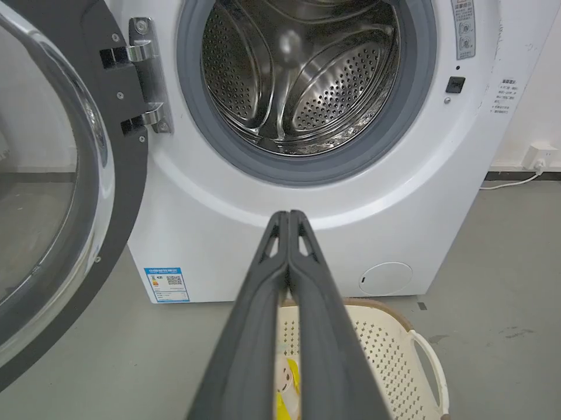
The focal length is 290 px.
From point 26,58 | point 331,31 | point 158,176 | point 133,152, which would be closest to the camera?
point 26,58

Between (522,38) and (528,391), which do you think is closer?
(522,38)

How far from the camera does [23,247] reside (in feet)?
0.93

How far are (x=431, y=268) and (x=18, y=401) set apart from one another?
2.652 feet

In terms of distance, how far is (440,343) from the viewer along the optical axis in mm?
575

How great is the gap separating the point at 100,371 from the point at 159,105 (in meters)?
0.50

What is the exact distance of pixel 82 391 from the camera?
0.51 m

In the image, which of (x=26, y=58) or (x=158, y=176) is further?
(x=158, y=176)

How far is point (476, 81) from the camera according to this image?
0.37m

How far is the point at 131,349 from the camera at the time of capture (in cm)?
57.3

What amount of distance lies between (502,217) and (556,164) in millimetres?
442

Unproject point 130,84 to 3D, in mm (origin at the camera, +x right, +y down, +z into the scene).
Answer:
(-170, -141, 322)

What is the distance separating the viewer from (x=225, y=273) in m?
0.56

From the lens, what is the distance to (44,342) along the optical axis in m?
0.31

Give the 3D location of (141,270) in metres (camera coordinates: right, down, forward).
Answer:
(-0.264, 0.115, 0.551)

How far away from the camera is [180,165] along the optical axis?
1.442 feet

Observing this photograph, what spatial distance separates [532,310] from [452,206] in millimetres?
414

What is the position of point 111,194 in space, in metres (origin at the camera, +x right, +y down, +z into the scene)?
(-0.156, -0.014, 0.267)

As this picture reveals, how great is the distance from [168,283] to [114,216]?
10.60 inches

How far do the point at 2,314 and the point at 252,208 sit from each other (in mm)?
323

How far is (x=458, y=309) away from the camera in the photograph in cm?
63.8

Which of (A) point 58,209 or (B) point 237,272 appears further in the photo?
(B) point 237,272

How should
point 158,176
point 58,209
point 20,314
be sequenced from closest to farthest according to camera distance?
1. point 20,314
2. point 58,209
3. point 158,176
